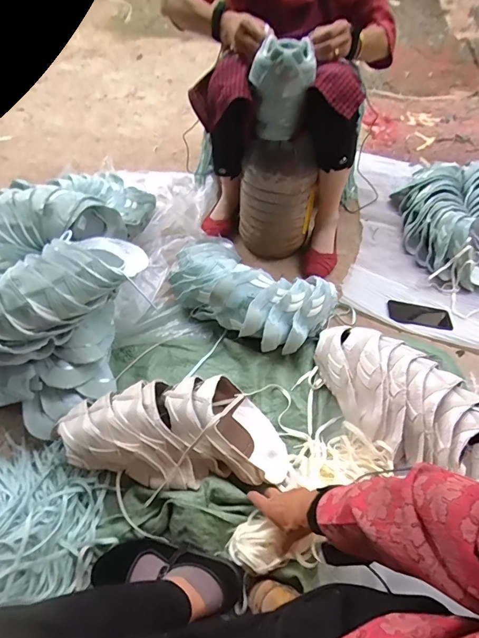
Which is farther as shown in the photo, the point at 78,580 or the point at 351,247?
the point at 351,247

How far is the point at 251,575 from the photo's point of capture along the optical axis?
62.2 cm

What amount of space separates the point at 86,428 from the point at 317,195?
0.81 meters

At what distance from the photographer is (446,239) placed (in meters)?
1.09

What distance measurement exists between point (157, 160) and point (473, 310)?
1.27 metres

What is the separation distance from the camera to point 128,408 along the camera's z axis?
678 mm

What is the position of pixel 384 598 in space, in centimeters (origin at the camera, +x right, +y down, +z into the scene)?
(13.4, 25.9, 35.4)

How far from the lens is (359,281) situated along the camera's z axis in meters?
1.07

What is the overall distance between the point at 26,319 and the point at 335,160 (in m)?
0.76

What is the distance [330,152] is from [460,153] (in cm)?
119.3

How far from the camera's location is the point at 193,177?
1404mm

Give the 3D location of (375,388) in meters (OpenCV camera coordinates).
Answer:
(0.254, 0.129, 0.711)

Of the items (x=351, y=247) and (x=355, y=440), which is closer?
(x=355, y=440)

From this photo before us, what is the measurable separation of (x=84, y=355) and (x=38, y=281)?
0.17 meters

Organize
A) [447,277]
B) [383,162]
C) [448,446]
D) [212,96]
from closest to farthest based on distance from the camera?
[448,446] < [212,96] < [447,277] < [383,162]

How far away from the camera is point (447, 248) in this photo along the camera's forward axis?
1072 millimetres

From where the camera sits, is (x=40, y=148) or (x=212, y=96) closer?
(x=212, y=96)

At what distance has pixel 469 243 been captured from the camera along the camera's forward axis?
108.0cm

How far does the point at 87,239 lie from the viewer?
2.797ft

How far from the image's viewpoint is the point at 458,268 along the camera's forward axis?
1089 mm

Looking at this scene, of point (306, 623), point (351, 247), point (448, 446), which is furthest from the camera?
point (351, 247)

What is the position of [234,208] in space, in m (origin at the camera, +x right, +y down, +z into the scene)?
(-0.015, -0.338, 1.162)

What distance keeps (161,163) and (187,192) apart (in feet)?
1.00
